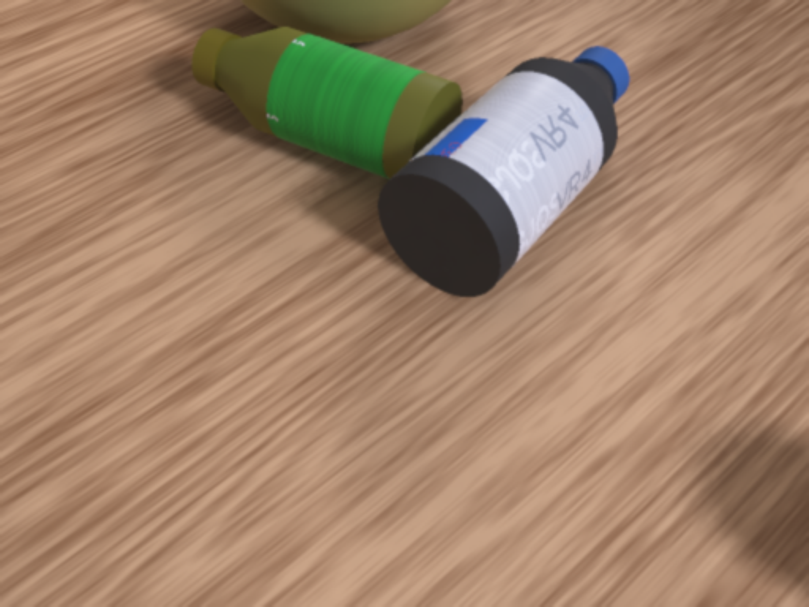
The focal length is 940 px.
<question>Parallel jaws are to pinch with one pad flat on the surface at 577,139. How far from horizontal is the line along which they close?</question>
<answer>Around 37°</answer>
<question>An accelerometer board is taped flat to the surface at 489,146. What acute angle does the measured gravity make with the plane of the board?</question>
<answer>Around 84°</answer>
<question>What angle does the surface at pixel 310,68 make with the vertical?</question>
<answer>Around 65°</answer>
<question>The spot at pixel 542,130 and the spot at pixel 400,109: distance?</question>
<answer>Around 0.07 metres</answer>
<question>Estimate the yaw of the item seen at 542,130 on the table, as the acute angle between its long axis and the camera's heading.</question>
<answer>Around 36°</answer>
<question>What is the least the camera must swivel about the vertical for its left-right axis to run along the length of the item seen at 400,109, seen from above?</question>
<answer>Around 29°</answer>
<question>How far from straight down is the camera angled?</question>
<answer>Around 41°</answer>
